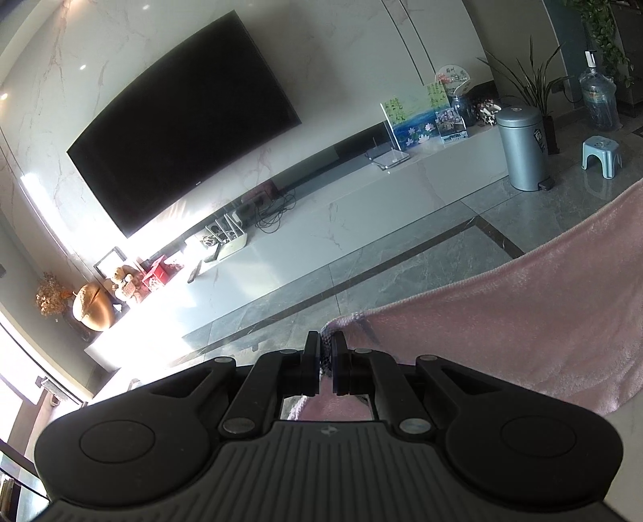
Work out how much farther the spot at pixel (334,170) lies from the camera than the spot at pixel (383,399) does.

1.48 metres

What's the camera depth reading for the spot at pixel (270,44)?

1.12 metres

Guess how far the spot at pixel (284,249) is from the lens.

1.46 metres

How far from the spot at pixel (236,140) is the spot at pixel (95,207)?

1.02 metres

Give me the range from the camera to the spot at pixel (236,140).

1.28 metres

Is the spot at pixel (314,250) less than 2.1 metres away from where the picture was taken? Yes or no?

yes

From the camera, how far is the spot at pixel (95,207)?

1.40 metres

